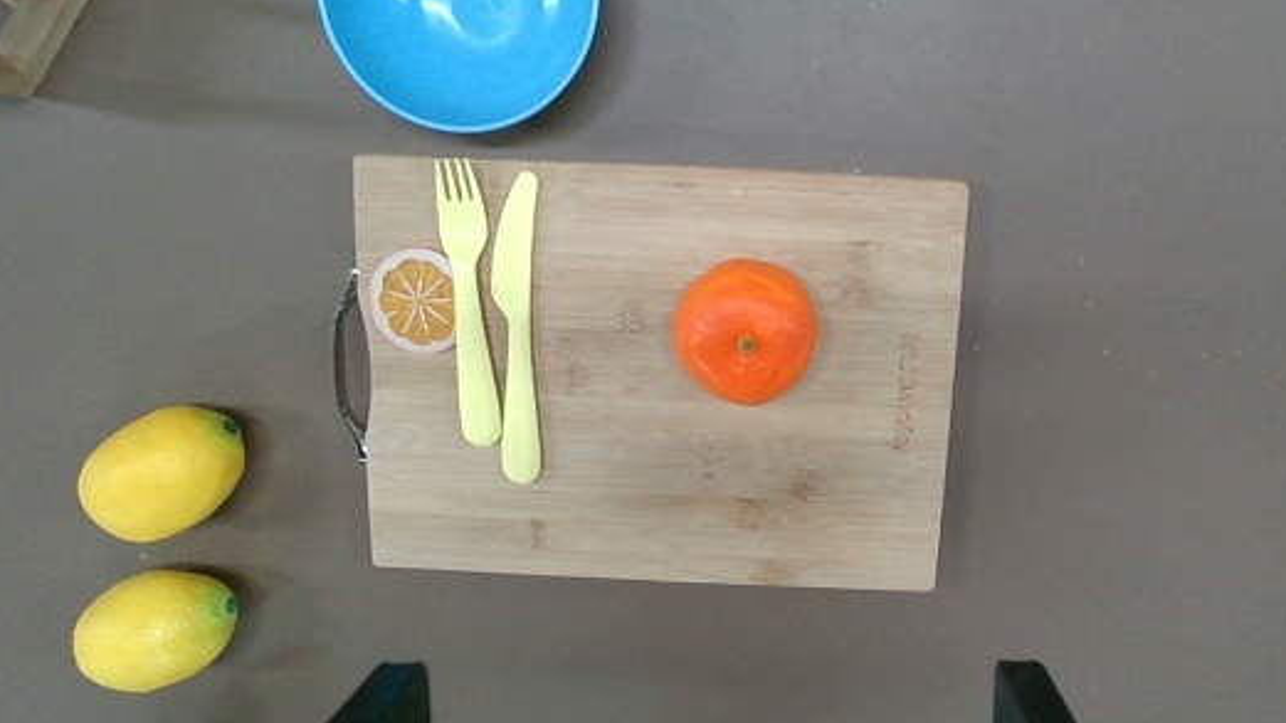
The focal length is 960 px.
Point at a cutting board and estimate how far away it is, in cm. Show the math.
Pixel: (672, 484)
Edge pixels: (372, 360), (951, 387)
Span in pixels = √((951 - 372)² + (387 - 360)²) = 580 px
Actual span ≈ 32.5 cm
Distance from the camera = focal length · actual span / span in pixels = 960 · 32.5 / 580 = 53.8 cm
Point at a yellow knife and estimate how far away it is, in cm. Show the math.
Pixel: (517, 223)
Edge pixels: (513, 181), (518, 482)
Span in pixels = √((518 - 513)² + (482 - 181)²) = 301 px
Actual span ≈ 16.9 cm
Distance from the camera = focal length · actual span / span in pixels = 960 · 16.9 / 301 = 53.9 cm
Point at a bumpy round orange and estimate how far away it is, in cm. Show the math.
Pixel: (749, 317)
Edge pixels: (696, 380), (797, 279)
Span in pixels = √((797 - 696)² + (380 - 279)²) = 143 px
Actual span ≈ 7.2 cm
Distance from the camera = focal length · actual span / span in pixels = 960 · 7.2 / 143 = 48.3 cm
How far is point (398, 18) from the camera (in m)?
0.484
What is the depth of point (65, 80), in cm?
51.3
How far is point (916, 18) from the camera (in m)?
0.511
